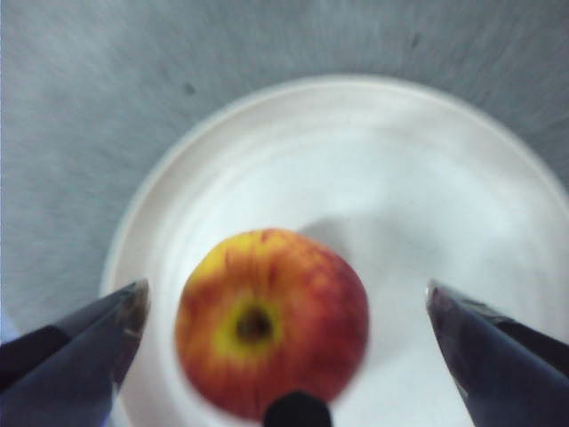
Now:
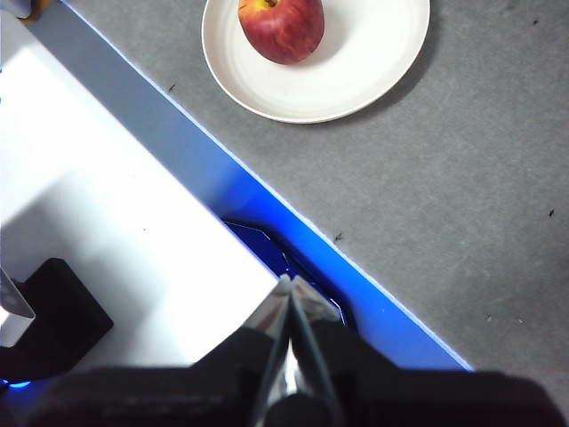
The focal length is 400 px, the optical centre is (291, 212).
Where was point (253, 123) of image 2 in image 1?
out of view
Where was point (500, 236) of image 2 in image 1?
out of view
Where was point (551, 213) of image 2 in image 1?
out of view
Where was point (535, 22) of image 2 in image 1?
out of view
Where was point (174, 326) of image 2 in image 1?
out of view
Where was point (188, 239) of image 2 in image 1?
out of view
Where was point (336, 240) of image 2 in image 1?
out of view
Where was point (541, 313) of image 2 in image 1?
out of view
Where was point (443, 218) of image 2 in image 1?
out of view
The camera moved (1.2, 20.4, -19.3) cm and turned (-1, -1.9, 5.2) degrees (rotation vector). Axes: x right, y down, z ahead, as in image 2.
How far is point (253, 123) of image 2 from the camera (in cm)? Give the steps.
In image 1: out of view, so can't triangulate
Estimated depth ≈ 37.1 cm
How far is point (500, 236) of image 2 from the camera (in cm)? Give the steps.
In image 1: out of view, so can't triangulate
Estimated depth ≈ 31.1 cm
